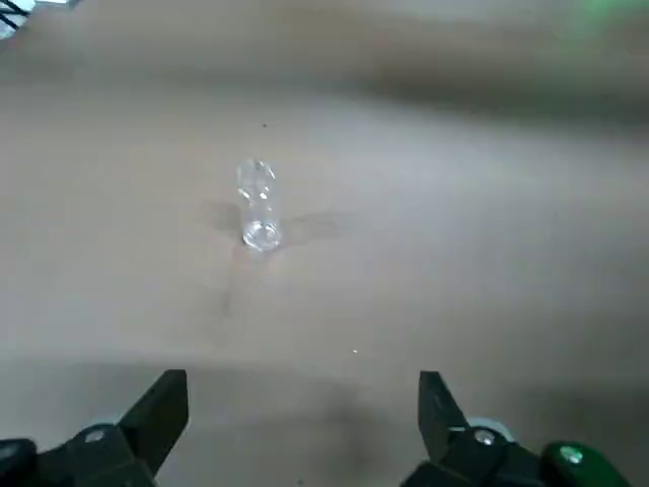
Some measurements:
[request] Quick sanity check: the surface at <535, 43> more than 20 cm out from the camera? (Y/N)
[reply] Y.
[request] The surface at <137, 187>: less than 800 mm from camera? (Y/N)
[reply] Y.
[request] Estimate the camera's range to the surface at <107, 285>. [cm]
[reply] About 27.8 cm.
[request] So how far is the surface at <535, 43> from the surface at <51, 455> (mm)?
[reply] About 624 mm.
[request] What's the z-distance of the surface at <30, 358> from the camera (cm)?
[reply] About 24.7 cm.
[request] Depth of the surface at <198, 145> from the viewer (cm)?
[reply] About 36.4 cm.
